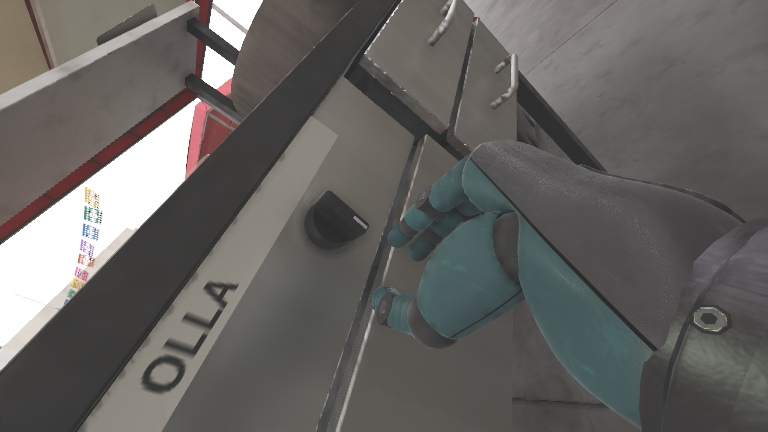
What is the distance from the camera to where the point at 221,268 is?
0.17 m

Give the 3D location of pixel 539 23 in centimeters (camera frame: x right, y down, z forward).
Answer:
(126.6, -156.7, 223.9)

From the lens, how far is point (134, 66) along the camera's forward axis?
0.70 m

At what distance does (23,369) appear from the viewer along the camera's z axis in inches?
4.52

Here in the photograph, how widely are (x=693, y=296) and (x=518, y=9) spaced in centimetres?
374.8

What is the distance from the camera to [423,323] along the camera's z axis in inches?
3.96

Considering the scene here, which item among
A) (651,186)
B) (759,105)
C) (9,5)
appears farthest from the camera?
(9,5)

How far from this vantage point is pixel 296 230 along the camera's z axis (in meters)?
0.21

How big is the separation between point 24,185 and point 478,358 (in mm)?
983

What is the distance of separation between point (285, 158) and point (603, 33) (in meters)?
2.06

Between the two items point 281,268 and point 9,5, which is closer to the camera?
point 281,268

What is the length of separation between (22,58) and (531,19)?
3.95m

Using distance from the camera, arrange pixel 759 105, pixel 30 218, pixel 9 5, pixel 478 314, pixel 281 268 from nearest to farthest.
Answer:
pixel 478 314, pixel 281 268, pixel 759 105, pixel 9 5, pixel 30 218

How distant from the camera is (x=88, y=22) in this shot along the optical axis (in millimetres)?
2236

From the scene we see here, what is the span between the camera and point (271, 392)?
16.3 centimetres

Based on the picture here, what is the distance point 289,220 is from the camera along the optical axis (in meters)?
0.21

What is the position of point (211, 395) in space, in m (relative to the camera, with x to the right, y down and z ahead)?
(-0.092, 0.096, 0.147)

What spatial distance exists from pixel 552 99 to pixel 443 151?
1.62 m

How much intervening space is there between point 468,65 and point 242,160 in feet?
1.34

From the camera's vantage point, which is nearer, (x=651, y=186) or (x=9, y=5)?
(x=651, y=186)

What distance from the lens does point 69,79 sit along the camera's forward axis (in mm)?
560

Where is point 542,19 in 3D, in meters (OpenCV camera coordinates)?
(1.288, -1.596, 2.234)

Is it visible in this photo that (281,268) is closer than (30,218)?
Yes
